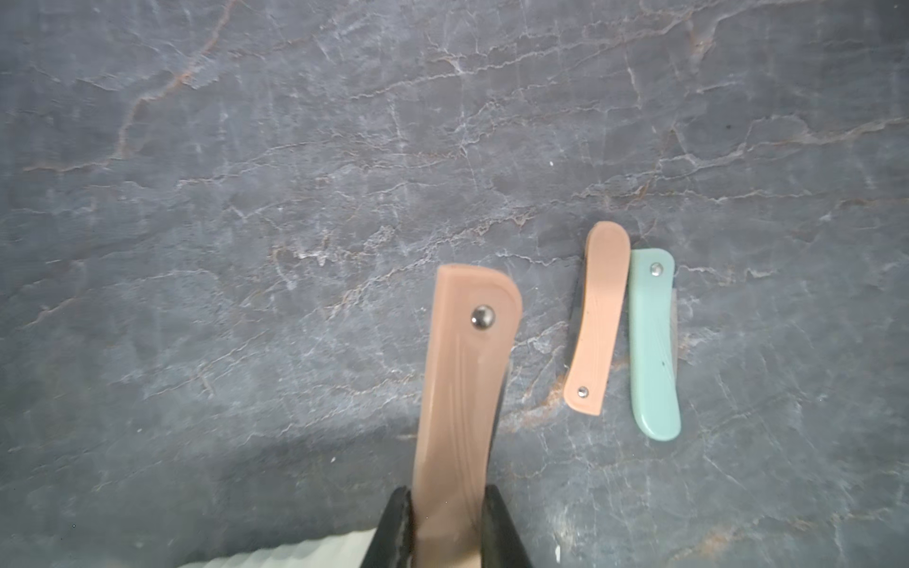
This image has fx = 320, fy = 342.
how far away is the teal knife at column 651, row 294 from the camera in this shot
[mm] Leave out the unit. 174
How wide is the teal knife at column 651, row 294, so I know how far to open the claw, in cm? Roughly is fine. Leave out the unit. 3
